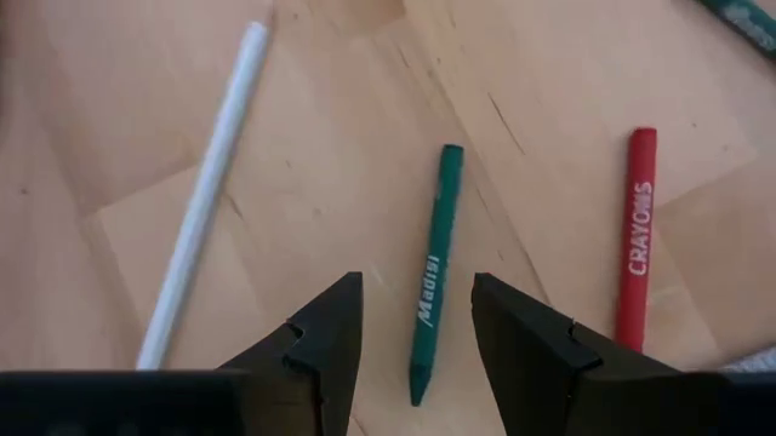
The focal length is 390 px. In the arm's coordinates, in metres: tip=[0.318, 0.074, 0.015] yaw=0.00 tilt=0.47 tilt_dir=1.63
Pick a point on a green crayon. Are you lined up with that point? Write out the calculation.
Green crayon: pixel (433, 285)
Where the gripper would land: (418, 282)
Offset right in the picture ≈ 0.005 m
Offset up in the picture ≈ -0.001 m
Picture right, in the arm's axes = (cos(yaw), sin(yaw)) = (cos(0.00), sin(0.00)) = (1.000, 0.000)
Picture up, in the arm's axes = (-sin(yaw), cos(yaw)) = (0.000, 1.000)
Move = offset right * picture right + offset up * picture up = 0.005 * (1.000, 0.000) + (-0.001) * (0.000, 1.000) = (0.005, -0.001) m
New position = tip + move = (0.318, 0.074) + (0.005, -0.001) = (0.323, 0.073) m
Length of the move = sqrt(0.005^2 + (-0.001)^2) = 0.005 m
Lined up (within 0.02 m)? 0.005 < 0.02, so yes
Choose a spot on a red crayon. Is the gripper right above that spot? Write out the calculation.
Red crayon: pixel (635, 231)
Where the gripper would land: (418, 282)
Offset right in the picture ≈ 0.075 m
Offset up in the picture ≈ 0.017 m
Picture right, in the arm's axes = (cos(yaw), sin(yaw)) = (cos(0.00), sin(0.00)) = (1.000, 0.000)
Picture up, in the arm's axes = (-sin(yaw), cos(yaw)) = (0.000, 1.000)
Move = offset right * picture right + offset up * picture up = 0.075 * (1.000, 0.000) + 0.017 * (0.000, 1.000) = (0.075, 0.017) m
New position = tip + move = (0.318, 0.074) + (0.075, 0.017) = (0.393, 0.091) m
Length of the move = sqrt(0.075^2 + 0.017^2) = 0.077 m
Lined up (within 0.02 m)? 0.077 >= 0.02, so no
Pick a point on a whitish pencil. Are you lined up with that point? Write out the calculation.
Whitish pencil: pixel (200, 194)
Where the gripper would land: (418, 282)
Offset right in the picture ≈ -0.075 m
Offset up in the picture ≈ 0.030 m
Picture right, in the arm's axes = (cos(yaw), sin(yaw)) = (cos(0.00), sin(0.00)) = (1.000, 0.000)
Picture up, in the arm's axes = (-sin(yaw), cos(yaw)) = (0.000, 1.000)
Move = offset right * picture right + offset up * picture up = -0.075 * (1.000, 0.000) + 0.030 * (0.000, 1.000) = (-0.075, 0.030) m
New position = tip + move = (0.318, 0.074) + (-0.075, 0.030) = (0.243, 0.104) m
Length of the move = sqrt((-0.075)^2 + 0.030^2) = 0.081 m
Lined up (within 0.02 m)? 0.081 >= 0.02, so no
